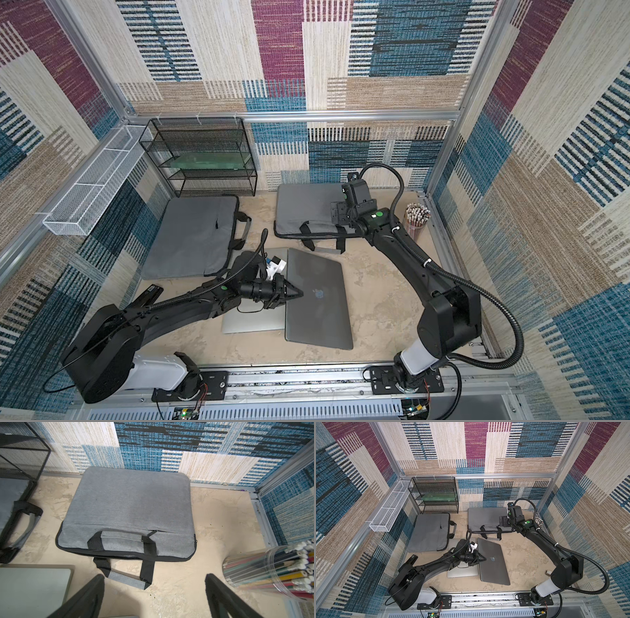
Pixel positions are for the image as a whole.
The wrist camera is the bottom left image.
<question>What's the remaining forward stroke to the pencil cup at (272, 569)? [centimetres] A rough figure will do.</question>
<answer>7</answer>
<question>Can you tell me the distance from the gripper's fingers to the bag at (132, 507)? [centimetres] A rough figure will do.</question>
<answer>29</answer>
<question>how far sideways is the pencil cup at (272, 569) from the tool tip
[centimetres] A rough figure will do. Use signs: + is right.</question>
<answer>20</answer>
